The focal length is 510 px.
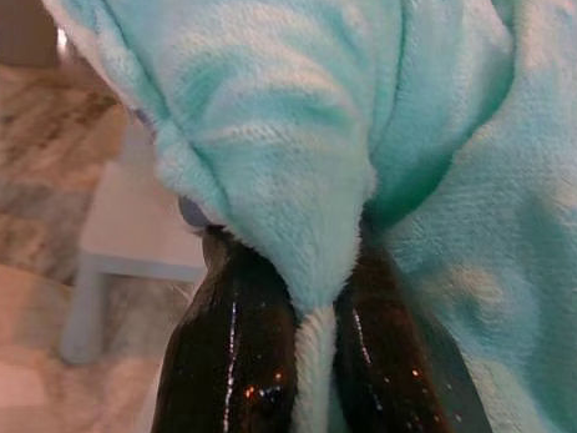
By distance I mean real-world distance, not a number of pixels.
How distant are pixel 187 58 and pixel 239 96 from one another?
0.48 inches

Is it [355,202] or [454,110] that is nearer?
[355,202]

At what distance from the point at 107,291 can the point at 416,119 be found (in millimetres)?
926

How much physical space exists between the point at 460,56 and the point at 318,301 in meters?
0.06

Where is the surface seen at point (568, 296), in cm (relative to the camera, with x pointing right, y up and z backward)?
(4.5, -1.3, -8.5)

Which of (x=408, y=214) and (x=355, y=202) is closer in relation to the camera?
(x=355, y=202)

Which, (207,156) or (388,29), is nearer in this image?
(207,156)

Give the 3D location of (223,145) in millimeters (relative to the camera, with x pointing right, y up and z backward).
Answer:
(-9, 10, -68)

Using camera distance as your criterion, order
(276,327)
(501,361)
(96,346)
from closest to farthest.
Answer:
(276,327) < (501,361) < (96,346)

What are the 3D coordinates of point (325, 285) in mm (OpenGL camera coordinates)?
(5, -9, -67)

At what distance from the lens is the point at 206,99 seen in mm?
72

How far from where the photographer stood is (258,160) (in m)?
0.07

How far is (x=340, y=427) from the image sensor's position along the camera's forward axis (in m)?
0.07

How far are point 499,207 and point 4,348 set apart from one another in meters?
1.12

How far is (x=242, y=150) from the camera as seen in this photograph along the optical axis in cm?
6.6

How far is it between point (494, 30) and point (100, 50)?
0.08 m

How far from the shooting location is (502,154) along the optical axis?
3.57 inches

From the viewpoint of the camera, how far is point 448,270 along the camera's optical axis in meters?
0.09

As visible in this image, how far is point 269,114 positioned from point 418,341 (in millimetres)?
35

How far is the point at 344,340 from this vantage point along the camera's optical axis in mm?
66

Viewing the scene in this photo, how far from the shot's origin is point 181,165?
0.233 feet

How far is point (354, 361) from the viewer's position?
0.06 m

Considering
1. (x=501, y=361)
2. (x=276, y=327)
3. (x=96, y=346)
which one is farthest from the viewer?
(x=96, y=346)
